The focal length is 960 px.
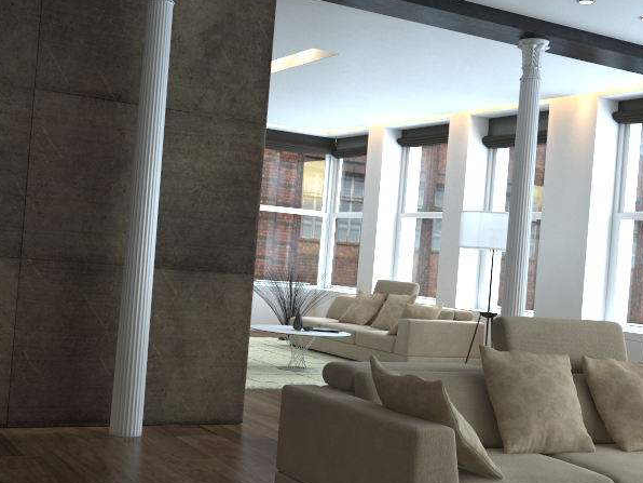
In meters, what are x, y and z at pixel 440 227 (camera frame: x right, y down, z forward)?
(1.54, -0.18, 12.43)

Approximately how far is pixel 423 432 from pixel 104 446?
8.47 ft

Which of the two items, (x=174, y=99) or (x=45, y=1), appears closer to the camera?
(x=45, y=1)

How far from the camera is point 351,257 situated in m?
14.3

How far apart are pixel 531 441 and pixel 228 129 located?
10.1 feet

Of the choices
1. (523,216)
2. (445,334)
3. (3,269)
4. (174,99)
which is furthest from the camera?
(445,334)

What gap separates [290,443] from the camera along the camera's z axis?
404cm

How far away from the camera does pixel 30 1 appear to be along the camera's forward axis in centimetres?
560

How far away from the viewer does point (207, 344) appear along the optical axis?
20.4 ft

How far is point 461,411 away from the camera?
4.10 meters

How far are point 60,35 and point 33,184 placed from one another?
906mm

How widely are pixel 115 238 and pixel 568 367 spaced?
289 centimetres

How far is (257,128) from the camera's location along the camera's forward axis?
6355 millimetres

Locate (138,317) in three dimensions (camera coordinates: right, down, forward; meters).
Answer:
(-1.09, 0.45, 5.65)

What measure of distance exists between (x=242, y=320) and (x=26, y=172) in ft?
5.55

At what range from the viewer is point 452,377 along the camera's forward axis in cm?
419

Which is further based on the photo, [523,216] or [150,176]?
[523,216]

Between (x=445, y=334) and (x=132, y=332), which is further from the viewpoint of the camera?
(x=445, y=334)

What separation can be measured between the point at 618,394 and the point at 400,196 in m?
8.90

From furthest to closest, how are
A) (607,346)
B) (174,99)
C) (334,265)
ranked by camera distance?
(334,265), (174,99), (607,346)

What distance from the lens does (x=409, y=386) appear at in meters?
3.49

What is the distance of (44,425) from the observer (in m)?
5.70

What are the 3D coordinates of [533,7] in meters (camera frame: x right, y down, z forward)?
(1.47, -1.62, 6.68)
